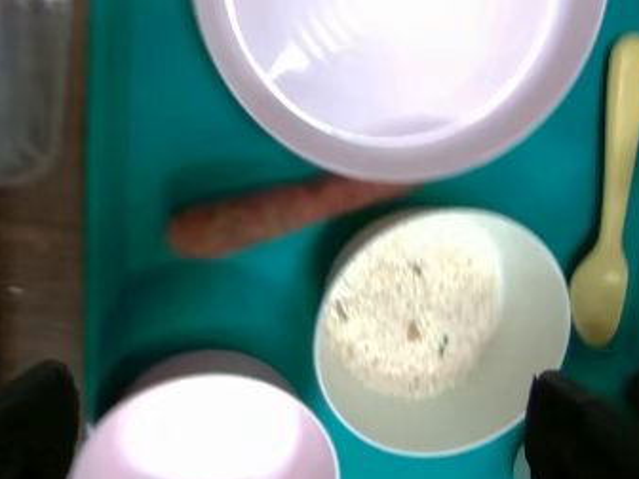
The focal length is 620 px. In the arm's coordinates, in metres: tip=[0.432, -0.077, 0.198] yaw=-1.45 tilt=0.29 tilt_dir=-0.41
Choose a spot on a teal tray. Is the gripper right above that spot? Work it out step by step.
Teal tray: pixel (181, 149)
Going straight down, the gripper lands at: (237, 159)
Error right in the picture ≈ -0.027 m
Error up in the picture ≈ 0.005 m
Picture right, in the arm's axes = (cos(yaw), sin(yaw)) = (cos(-1.45), sin(-1.45)) = (0.121, -0.993)
Picture up, in the arm's axes = (-sin(yaw), cos(yaw)) = (0.993, 0.121)
Move = error right * picture right + error up * picture up = -0.027 * (0.121, -0.993) + 0.005 * (0.993, 0.121) = (0.002, 0.027) m
New position = tip + move = (0.432, -0.077) + (0.002, 0.027) = (0.434, -0.050) m
Length of the move = sqrt(0.002^2 + 0.027^2) = 0.027 m
Lined up (within 0.02 m)? 0.027 >= 0.02, so no
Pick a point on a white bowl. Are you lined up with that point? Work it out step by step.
White bowl: pixel (440, 424)
Going straight down, the gripper lands at: (237, 159)
Error right in the picture ≈ 0.100 m
Error up in the picture ≈ -0.137 m
Picture right, in the arm's axes = (cos(yaw), sin(yaw)) = (cos(-1.45), sin(-1.45)) = (0.121, -0.993)
Picture up, in the arm's axes = (-sin(yaw), cos(yaw)) = (0.993, 0.121)
Move = error right * picture right + error up * picture up = 0.100 * (0.121, -0.993) + (-0.137) * (0.993, 0.121) = (-0.124, -0.116) m
New position = tip + move = (0.432, -0.077) + (-0.124, -0.116) = (0.308, -0.193) m
Length of the move = sqrt((-0.124)^2 + (-0.116)^2) = 0.170 m
Lined up (within 0.02 m)? 0.170 >= 0.02, so no
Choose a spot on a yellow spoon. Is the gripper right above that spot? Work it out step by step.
Yellow spoon: pixel (600, 278)
Going straight down, the gripper lands at: (237, 159)
Error right in the picture ≈ 0.187 m
Error up in the picture ≈ -0.065 m
Picture right, in the arm's axes = (cos(yaw), sin(yaw)) = (cos(-1.45), sin(-1.45)) = (0.121, -0.993)
Picture up, in the arm's axes = (-sin(yaw), cos(yaw)) = (0.993, 0.121)
Move = error right * picture right + error up * picture up = 0.187 * (0.121, -0.993) + (-0.065) * (0.993, 0.121) = (-0.042, -0.194) m
New position = tip + move = (0.432, -0.077) + (-0.042, -0.194) = (0.390, -0.271) m
Length of the move = sqrt((-0.042)^2 + (-0.194)^2) = 0.198 m
Lined up (within 0.02 m)? 0.198 >= 0.02, so no
